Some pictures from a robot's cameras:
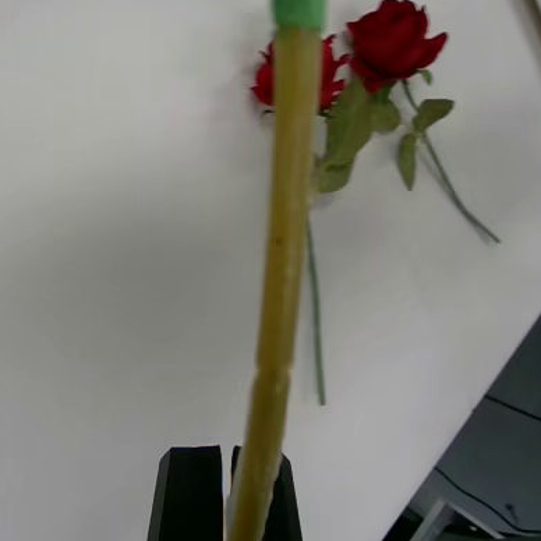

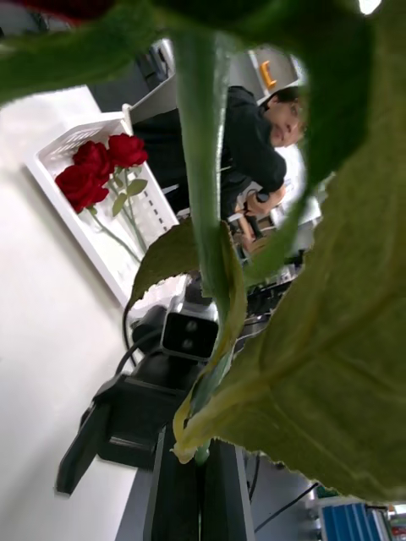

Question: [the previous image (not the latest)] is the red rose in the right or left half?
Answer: right

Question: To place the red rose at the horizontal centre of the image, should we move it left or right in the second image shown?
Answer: right

